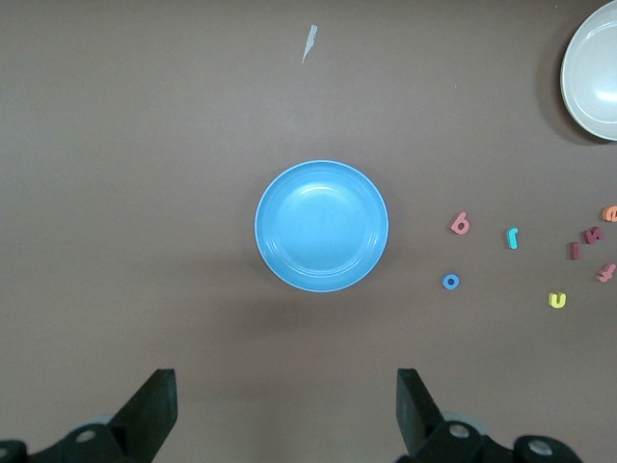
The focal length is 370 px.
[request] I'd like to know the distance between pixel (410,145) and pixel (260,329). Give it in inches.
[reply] Roughly 14.6in in a straight line.
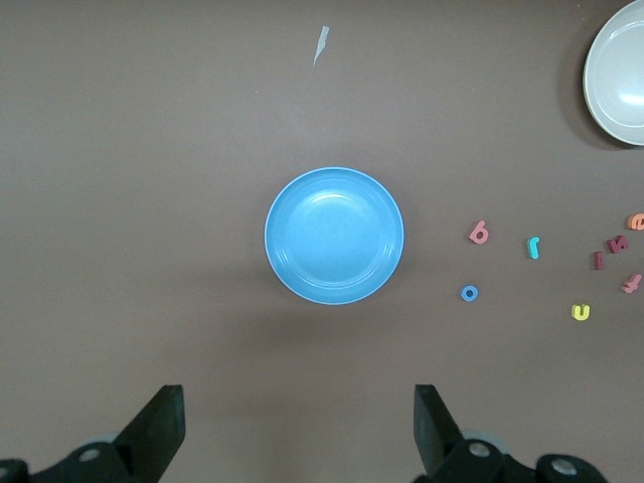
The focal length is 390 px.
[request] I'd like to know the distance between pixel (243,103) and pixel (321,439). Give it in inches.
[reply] Roughly 20.9in in a straight line.
